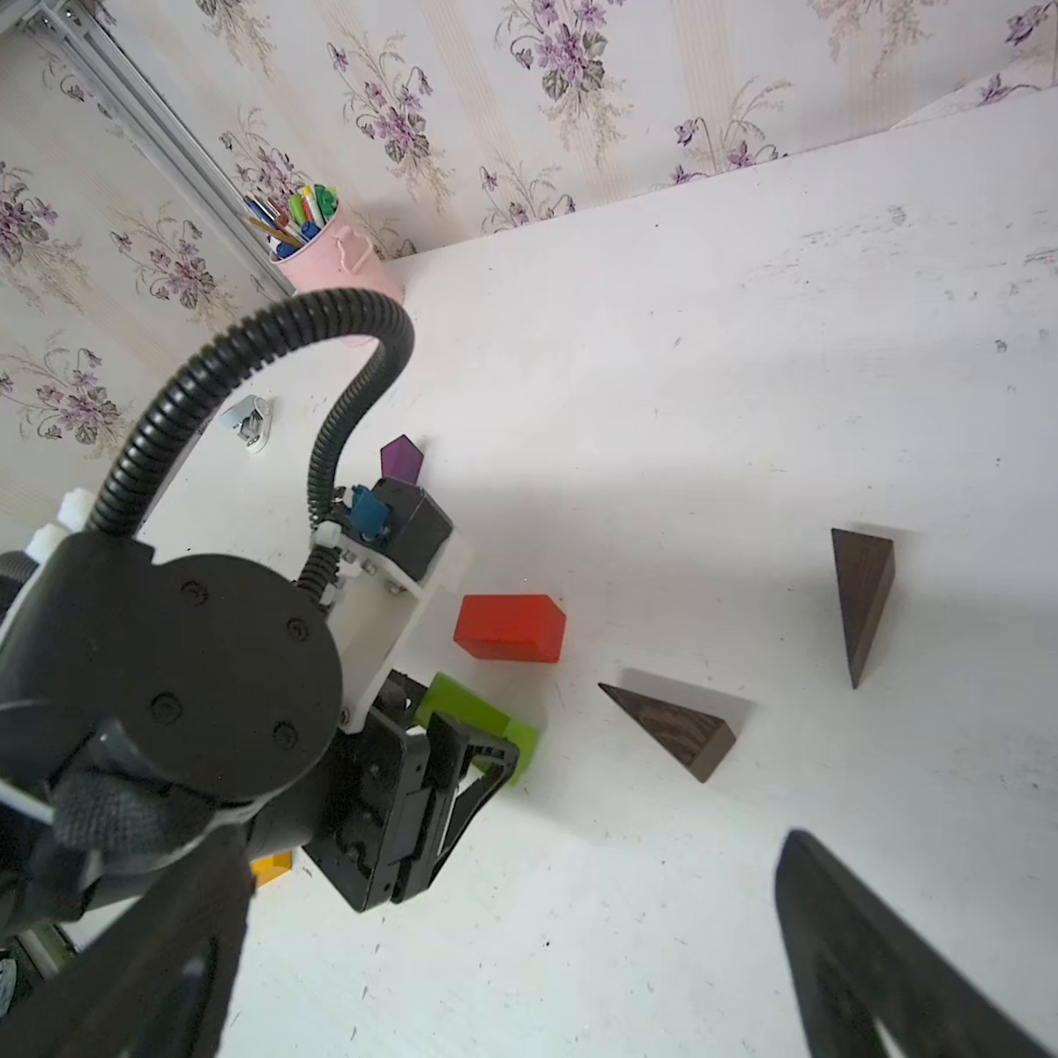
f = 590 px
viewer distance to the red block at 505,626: 14 in
